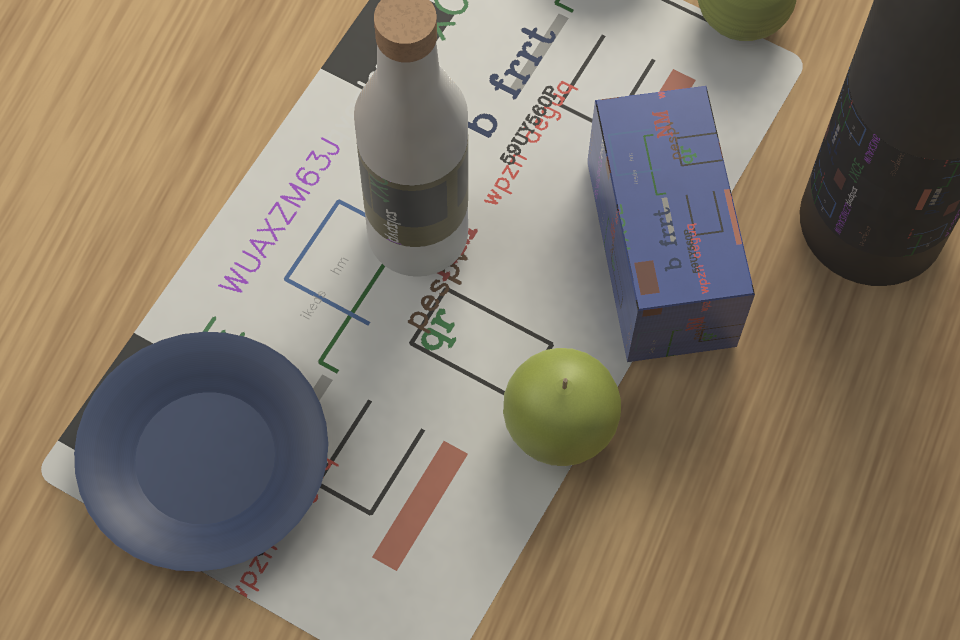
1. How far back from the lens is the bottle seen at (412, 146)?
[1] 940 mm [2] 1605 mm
[1]
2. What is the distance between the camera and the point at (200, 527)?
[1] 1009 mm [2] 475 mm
[1]
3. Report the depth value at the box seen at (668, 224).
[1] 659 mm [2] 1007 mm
[2]
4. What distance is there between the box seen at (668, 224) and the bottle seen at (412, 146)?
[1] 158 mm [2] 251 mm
[1]
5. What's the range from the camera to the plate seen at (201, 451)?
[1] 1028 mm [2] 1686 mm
[1]
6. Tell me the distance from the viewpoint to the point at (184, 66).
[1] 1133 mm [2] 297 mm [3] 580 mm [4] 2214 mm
[1]
